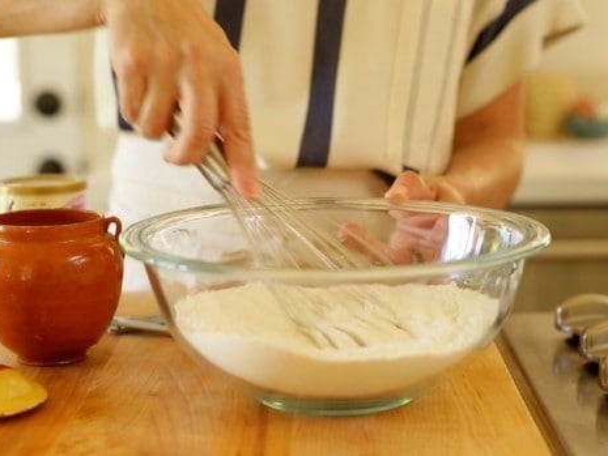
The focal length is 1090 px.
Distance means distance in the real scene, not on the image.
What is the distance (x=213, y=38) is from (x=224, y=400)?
228 millimetres

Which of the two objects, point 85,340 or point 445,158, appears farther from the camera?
point 445,158

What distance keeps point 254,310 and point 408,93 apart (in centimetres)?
49

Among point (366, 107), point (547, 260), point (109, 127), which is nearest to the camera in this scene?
point (366, 107)

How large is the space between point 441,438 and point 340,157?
48 centimetres

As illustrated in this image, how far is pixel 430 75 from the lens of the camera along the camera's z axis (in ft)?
3.58

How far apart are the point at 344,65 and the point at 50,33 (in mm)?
334

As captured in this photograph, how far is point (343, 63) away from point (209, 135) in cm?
45

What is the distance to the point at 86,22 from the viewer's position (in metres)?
0.76

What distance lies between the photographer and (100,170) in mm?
2046

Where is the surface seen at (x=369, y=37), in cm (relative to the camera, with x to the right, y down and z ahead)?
(6, -19, 108)

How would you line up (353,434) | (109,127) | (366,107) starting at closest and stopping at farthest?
(353,434) → (366,107) → (109,127)

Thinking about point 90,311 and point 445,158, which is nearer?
point 90,311

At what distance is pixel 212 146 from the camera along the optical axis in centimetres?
68

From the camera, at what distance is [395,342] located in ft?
2.11

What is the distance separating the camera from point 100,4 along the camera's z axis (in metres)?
0.72

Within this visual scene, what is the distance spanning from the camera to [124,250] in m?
0.66

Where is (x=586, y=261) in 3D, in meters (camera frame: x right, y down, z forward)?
(0.46, 0.05, 1.76)

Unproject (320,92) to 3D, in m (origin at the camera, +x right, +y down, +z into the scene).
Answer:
(0.02, -0.14, 1.08)

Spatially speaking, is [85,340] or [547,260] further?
[547,260]

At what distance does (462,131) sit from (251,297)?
61 cm

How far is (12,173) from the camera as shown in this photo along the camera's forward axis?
6.75 ft

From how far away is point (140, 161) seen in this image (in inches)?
44.9
